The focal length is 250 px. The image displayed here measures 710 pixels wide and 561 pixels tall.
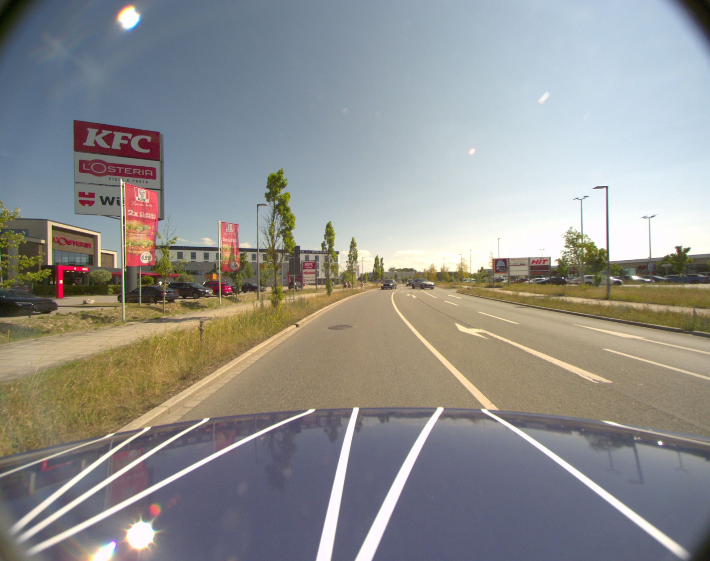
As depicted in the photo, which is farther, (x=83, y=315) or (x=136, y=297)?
(x=136, y=297)

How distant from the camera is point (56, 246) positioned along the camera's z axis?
108ft

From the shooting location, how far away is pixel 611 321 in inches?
352

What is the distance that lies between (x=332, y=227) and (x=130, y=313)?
50.2 feet

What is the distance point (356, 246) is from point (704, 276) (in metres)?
46.1

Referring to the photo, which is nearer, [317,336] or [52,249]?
[317,336]

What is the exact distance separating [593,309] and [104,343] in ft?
61.5

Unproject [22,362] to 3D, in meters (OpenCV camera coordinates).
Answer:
(-6.89, 1.63, 5.14)

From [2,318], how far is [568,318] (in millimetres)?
27121

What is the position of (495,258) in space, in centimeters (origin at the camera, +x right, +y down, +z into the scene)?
(2182, -392, 3917)

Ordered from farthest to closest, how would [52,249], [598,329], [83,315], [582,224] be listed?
[52,249]
[582,224]
[83,315]
[598,329]

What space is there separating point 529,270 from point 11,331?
163 feet

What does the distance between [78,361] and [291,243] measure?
23.4ft

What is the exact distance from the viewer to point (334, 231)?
2133cm

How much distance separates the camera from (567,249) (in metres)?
21.4

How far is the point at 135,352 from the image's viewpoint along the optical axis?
5592 millimetres

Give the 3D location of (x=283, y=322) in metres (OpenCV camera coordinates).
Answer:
(-2.39, 1.30, 8.18)

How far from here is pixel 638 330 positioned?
25.9ft

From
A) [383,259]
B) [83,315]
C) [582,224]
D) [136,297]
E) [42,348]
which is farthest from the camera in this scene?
[383,259]

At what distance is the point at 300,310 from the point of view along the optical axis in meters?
11.0

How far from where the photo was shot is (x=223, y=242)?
768 inches

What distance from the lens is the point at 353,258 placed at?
32.4 metres

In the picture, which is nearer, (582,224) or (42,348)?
(42,348)
